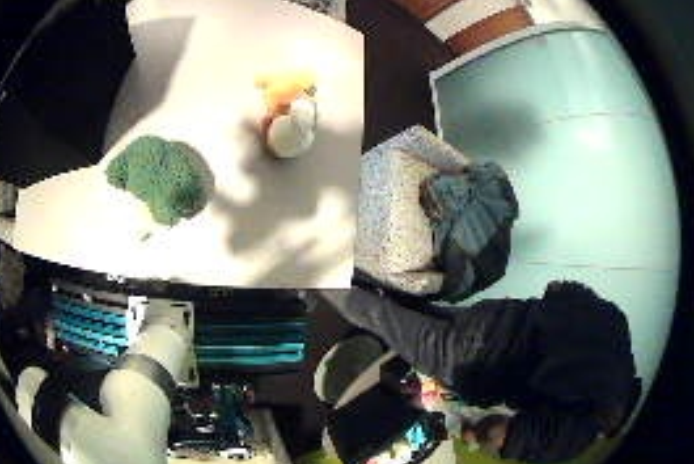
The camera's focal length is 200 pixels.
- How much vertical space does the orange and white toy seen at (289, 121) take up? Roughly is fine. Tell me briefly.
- The orange and white toy seen at (289, 121) stands 10cm high.
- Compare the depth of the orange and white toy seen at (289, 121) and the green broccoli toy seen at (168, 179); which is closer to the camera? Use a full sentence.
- Between the orange and white toy seen at (289, 121) and the green broccoli toy seen at (168, 179), the lens is nearest to the green broccoli toy.
